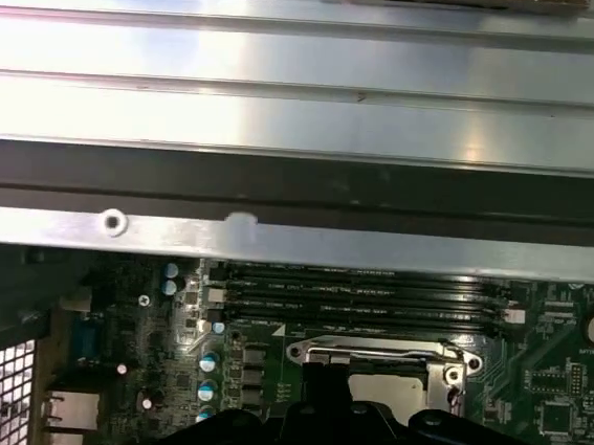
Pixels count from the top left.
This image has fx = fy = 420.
- depth at the spot at [133, 284]: 22.2 cm.
- the spot at [264, 218] camera range: 7.3 cm.
- camera range to the spot at [445, 146]: 24.8 cm.
- camera-to-spot at [7, 346] distance: 16.7 cm.
